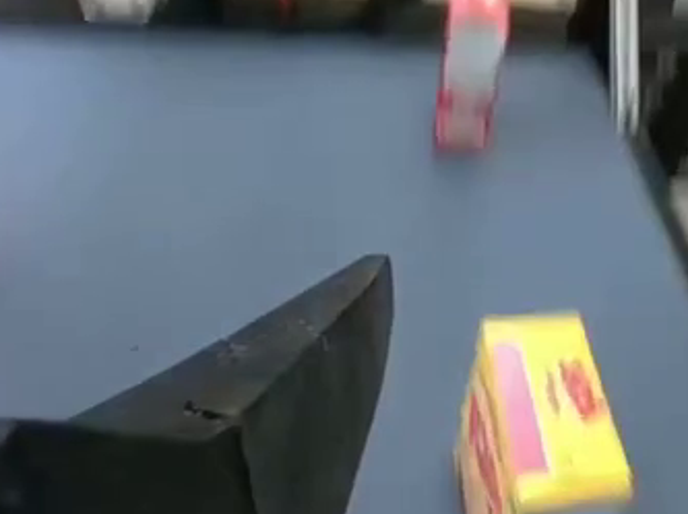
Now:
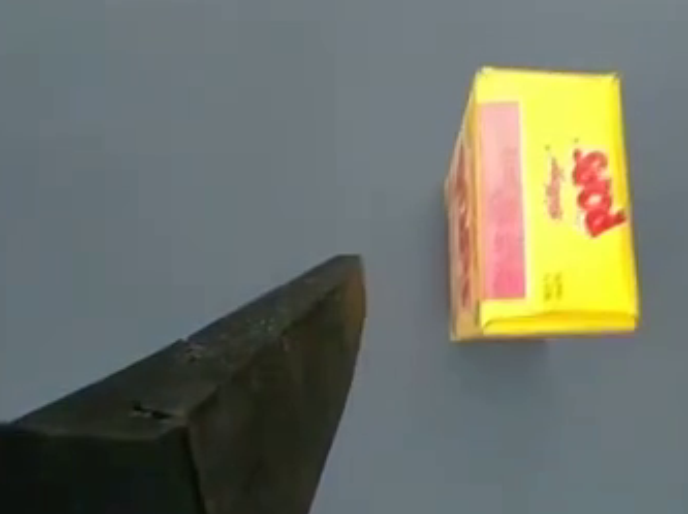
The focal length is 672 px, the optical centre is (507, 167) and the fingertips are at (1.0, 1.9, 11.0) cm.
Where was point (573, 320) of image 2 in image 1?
[586, 489]
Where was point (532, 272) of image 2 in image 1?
[550, 454]
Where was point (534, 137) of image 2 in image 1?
[532, 359]
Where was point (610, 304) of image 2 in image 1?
[610, 469]
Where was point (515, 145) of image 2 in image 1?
[520, 366]
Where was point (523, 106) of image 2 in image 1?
[520, 341]
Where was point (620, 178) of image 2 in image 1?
[596, 378]
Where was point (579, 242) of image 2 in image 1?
[577, 427]
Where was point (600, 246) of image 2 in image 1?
[592, 428]
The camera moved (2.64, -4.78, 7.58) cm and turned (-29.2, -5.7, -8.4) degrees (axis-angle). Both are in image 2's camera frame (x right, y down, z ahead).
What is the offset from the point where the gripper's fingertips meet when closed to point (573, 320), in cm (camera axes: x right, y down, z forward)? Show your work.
Match in image 1: (586, 489)
Lens distortion: small
Without the rotation = (586, 489) rotated by (29.2, 5.7, 8.4) degrees = (625, 139)
Parallax in y = 139 - 320 = -181 px
Pixels from centre = 139 - 167 = -28 px
Depth = (focal length * move down - pixels from centre * move ahead) / parallax = (672 * (-4.78) - (-28) * 7.58) / (-181) = (-3212.16 - (-212.24)) / (-181) = -2999.92 / (-181) = 16.6 cm
Right of the camera = (x - centre x) * depth / focal length = (573 - 507) * 16.6 / 672 = 1.6 cm
Down from the camera = (y - centre y) * depth / focal length = (320 - 167) * 16.6 / 672 = 3.8 cm
From the fingertips = (right, down, depth) - fingertips = (1.6, 3.8, 16.6) - (1.0, 1.9, 11.0) = (0.6, 1.9, 5.6) cm
Is that point where the fingertips would close? no
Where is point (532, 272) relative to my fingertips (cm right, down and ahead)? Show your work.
Match in image 1: (550, 454)
Lens distortion: small
Without the rotation = (550, 454) rotated by (29.2, 5.7, 8.4) degrees = (598, 105)
Parallax in y = 105 - 272 = -167 px
Pixels from centre = 105 - 167 = -62 px
Depth = (focal length * move down - pixels from centre * move ahead) / parallax = (672 * (-4.78) - (-62) * 7.58) / (-167) = (-3212.16 - (-469.96)) / (-167) = -2742.2 / (-167) = 16.4 cm
Right of the camera = (x - centre x) * depth / focal length = (532 - 507) * 16.4 / 672 = 0.6 cm
Down from the camera = (y - centre y) * depth / focal length = (272 - 167) * 16.4 / 672 = 2.6 cm
From the fingertips = (right, down, depth) - fingertips = (0.6, 2.6, 16.4) - (1.0, 1.9, 11.0) = (-0.4, 0.7, 5.4) cm
Is that point where the fingertips would close? no
